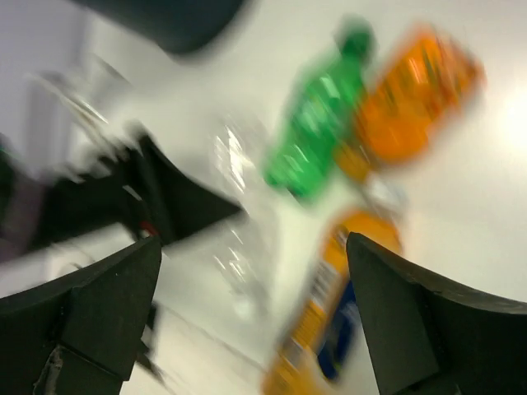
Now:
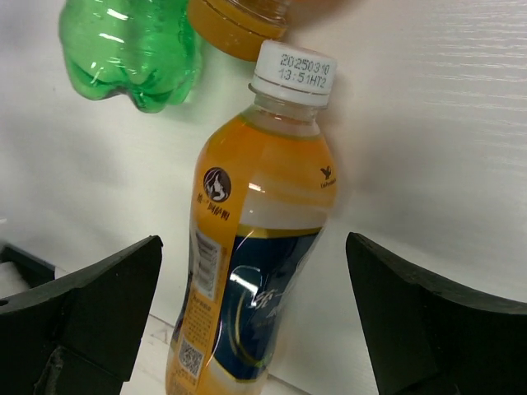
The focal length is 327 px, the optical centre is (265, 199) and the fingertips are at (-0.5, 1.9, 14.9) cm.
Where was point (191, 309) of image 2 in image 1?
[303, 315]
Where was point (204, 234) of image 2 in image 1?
[326, 262]
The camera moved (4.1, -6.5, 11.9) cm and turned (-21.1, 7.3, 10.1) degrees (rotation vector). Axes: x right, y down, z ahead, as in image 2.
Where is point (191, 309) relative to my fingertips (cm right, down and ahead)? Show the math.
Same point in image 1: (303, 315)
Lens distortion: small
Without the rotation = (303, 315) rotated by (21.1, -7.3, -10.1) degrees = (268, 186)
Disparity in y = 186 − 309 = -123 px
Pixels from centre = 186 − 199 = -13 px
Depth = (focal length × move down − pixels from centre × move ahead) ÷ disparity = (327 × (-6.5) − (-13) × 11.9) ÷ (-123) = (-2125.5 − (-154.7)) ÷ (-123) = -1970.8 ÷ (-123) = 16.0 cm
Right of the camera = (x − centre x) × depth ÷ focal length = (191 − 265) × 16.0 ÷ 327 = -3.6 cm
Down from the camera = (y − centre y) × depth ÷ focal length = (309 − 199) × 16.0 ÷ 327 = 5.4 cm
From the fingertips = (right, down, depth) − fingertips = (-3.6, 5.4, 16.0) − (-0.5, 1.9, 14.9) = (-3.1, 3.5, 1.1) cm
Between the fingers? no
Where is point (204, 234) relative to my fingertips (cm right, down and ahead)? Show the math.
Same point in image 1: (326, 262)
Lens distortion: small
Without the rotation = (326, 262) rotated by (21.1, -7.3, -10.1) degrees = (283, 133)
Disparity in y = 133 − 234 = -101 px
Pixels from centre = 133 − 199 = -66 px
Depth = (focal length × move down − pixels from centre × move ahead) ÷ disparity = (327 × (-6.5) − (-66) × 11.9) ÷ (-101) = (-2125.5 − (-785.4)) ÷ (-101) = -1340.1 ÷ (-101) = 13.3 cm
Right of the camera = (x − centre x) × depth ÷ focal length = (204 − 265) × 13.3 ÷ 327 = -2.5 cm
Down from the camera = (y − centre y) × depth ÷ focal length = (234 − 199) × 13.3 ÷ 327 = 1.4 cm
From the fingertips = (right, down, depth) − fingertips = (-2.5, 1.4, 13.3) − (-0.5, 1.9, 14.9) = (-2.0, -0.5, -1.6) cm
Between the fingers? maybe
